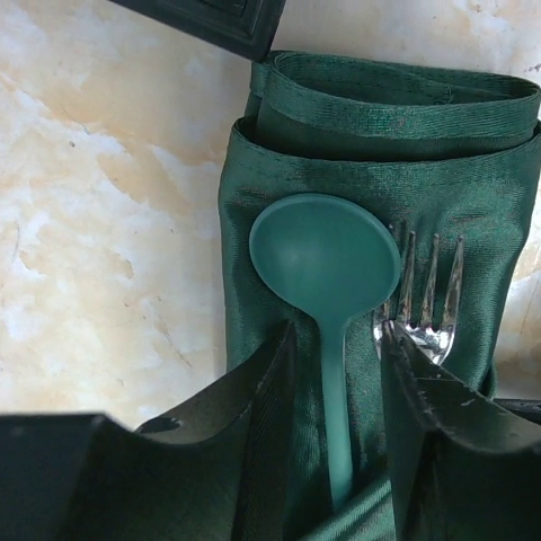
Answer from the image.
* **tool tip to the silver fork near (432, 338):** 2.9 cm.
